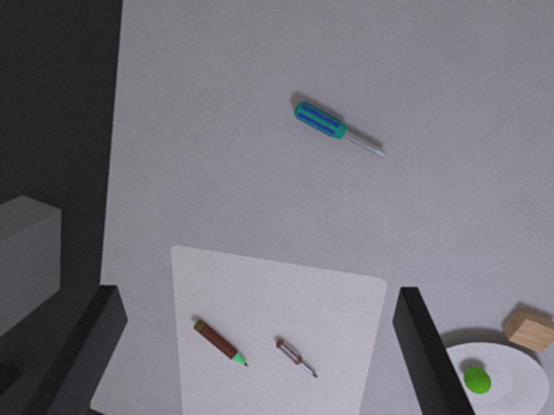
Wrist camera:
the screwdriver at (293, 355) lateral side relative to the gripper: Right.
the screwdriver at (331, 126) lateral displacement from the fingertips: Right by 6.0 cm.
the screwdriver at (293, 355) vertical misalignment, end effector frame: Down by 36.0 cm.
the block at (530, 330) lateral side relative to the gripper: Right.
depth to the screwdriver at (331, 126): 37.4 cm.
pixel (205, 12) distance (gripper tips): 34.9 cm.
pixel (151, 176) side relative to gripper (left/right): Left.
